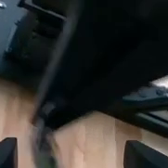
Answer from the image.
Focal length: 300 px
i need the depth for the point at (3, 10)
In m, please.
0.381m

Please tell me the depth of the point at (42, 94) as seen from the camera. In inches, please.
4.1in

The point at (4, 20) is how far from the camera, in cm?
37.0cm

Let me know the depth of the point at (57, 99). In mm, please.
100mm

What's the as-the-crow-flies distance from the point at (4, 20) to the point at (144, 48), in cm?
31.2cm

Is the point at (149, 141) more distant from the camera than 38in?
No

